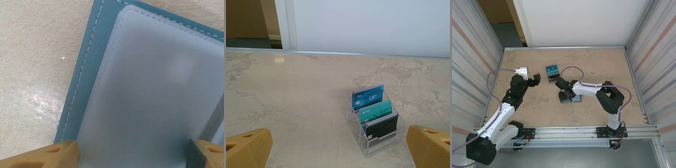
### how much to move the arm left or right and up or down so it lines up with the open holder near (92,56)
Approximately 1.9 cm left and 3.9 cm up.

### Report the depth value at the open holder near (92,56).
Looks like 9.1 cm.

